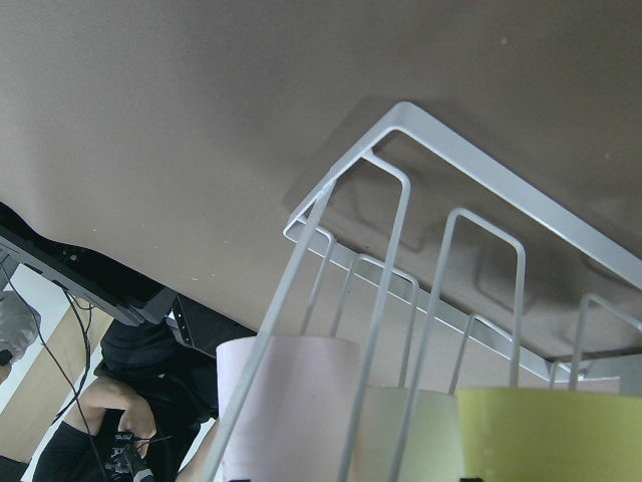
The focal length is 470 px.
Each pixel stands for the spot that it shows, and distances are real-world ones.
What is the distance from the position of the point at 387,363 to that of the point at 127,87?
0.366m

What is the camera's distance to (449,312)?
320mm

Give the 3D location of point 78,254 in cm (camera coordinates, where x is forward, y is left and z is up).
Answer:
(54.9, 28.6, -1.3)

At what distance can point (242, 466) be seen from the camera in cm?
20.8

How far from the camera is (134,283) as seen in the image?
0.569m

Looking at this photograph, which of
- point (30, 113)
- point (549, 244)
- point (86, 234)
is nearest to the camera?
point (549, 244)

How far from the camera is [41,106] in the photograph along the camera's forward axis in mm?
287

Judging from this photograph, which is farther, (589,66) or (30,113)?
(30,113)

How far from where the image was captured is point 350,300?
1.246 feet

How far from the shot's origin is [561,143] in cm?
17.5

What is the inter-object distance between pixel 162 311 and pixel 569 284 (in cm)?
48.5

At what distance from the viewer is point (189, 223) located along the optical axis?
36.1 cm

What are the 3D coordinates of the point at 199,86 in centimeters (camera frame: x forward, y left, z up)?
(22.0, 5.8, 7.4)

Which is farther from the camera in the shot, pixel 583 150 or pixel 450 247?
pixel 450 247

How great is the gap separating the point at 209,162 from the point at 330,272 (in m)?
0.125

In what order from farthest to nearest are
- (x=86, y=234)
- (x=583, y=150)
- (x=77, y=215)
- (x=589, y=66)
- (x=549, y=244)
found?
1. (x=86, y=234)
2. (x=77, y=215)
3. (x=549, y=244)
4. (x=583, y=150)
5. (x=589, y=66)

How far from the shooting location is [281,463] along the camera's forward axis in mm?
202

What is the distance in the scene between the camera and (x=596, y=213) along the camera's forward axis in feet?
0.653

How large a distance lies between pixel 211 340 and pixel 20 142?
0.303 meters

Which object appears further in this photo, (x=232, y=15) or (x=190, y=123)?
(x=190, y=123)

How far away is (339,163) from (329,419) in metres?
0.119

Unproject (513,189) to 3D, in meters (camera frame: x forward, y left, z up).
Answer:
(0.191, -0.078, 0.022)

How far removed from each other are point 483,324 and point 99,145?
0.931 feet
